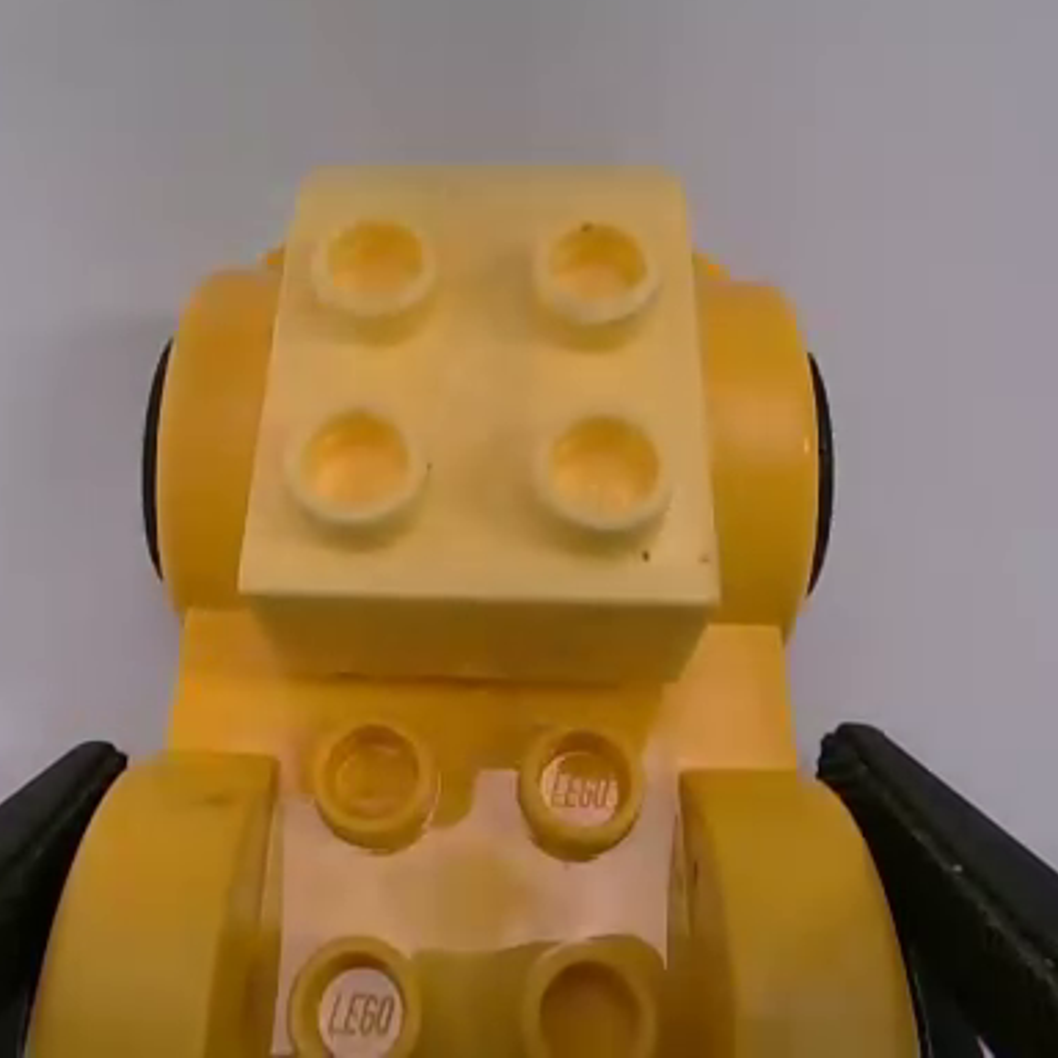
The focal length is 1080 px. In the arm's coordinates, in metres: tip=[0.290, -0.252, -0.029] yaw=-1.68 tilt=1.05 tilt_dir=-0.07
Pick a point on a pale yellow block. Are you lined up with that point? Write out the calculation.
Pale yellow block: pixel (472, 367)
Where the gripper would land if lowered vertically: (472, 797)
Offset right in the image ≈ 0.002 m
Offset up in the image ≈ 0.022 m
Image right, in the arm's axes = (cos(yaw), sin(yaw)) = (cos(-1.68), sin(-1.68)) = (-0.109, -0.994)
Image up, in the arm's axes = (-sin(yaw), cos(yaw)) = (0.994, -0.109)
Move = offset right × image right + offset up × image up = 0.002 × (-0.109, -0.994) + 0.022 × (0.994, -0.109) = (0.022, -0.004) m
Goal = tip + move = (0.290, -0.252) + (0.022, -0.004) = (0.312, -0.256) m
Distance to move = √(0.022² + (-0.004)²) = 0.022 m
Lined up (within 0.02 m)? 0.022 ≥ 0.02, so no
